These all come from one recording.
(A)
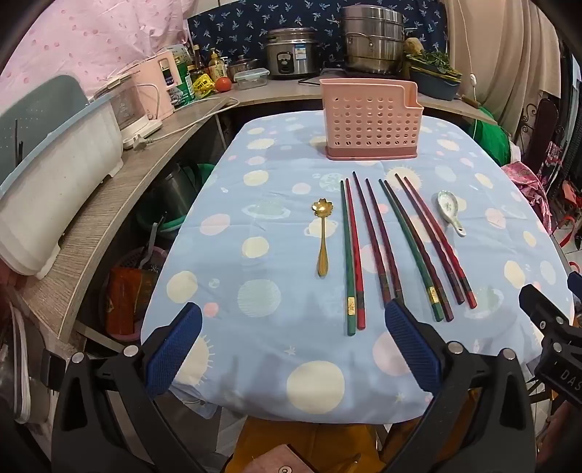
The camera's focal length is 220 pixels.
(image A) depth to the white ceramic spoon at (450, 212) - 27cm
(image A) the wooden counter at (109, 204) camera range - 29cm
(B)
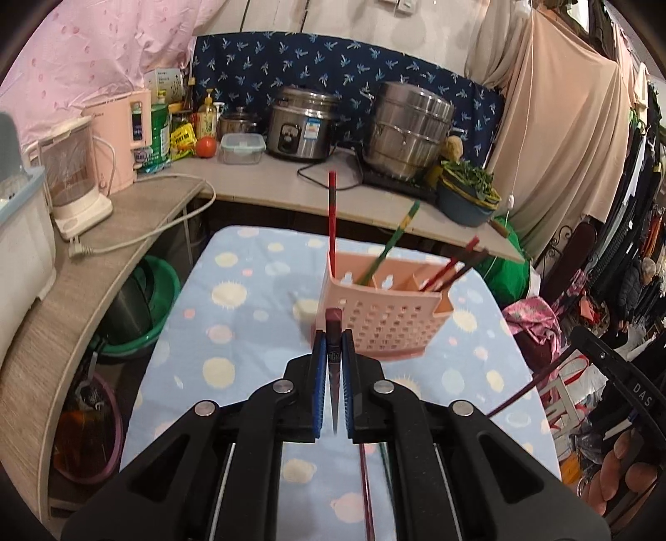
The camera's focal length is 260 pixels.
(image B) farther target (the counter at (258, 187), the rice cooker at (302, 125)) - The rice cooker
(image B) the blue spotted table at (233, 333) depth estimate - 35cm
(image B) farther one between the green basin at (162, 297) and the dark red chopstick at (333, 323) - The green basin
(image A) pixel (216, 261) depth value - 27cm
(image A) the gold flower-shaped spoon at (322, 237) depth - 28cm
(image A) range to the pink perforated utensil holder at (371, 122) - 33cm
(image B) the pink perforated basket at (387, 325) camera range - 32cm
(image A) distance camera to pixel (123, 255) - 55cm
